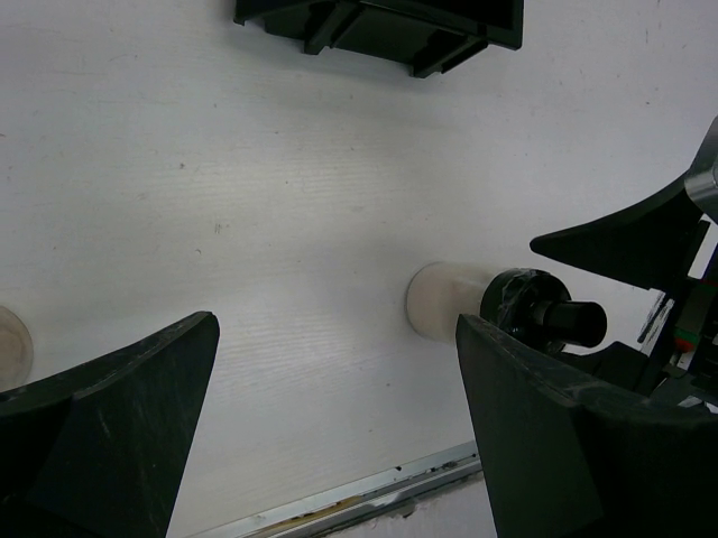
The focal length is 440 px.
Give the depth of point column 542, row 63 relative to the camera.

0.401 m

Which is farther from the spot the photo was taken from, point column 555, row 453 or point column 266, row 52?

Point column 266, row 52

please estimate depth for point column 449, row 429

0.376 m

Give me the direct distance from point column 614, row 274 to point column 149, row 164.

0.299 m

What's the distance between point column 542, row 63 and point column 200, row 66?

0.304 m

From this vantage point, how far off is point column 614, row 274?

0.274 m

